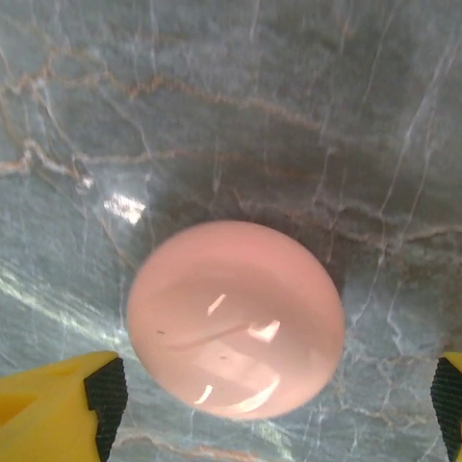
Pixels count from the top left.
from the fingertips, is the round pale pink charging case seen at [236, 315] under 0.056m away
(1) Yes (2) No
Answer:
1
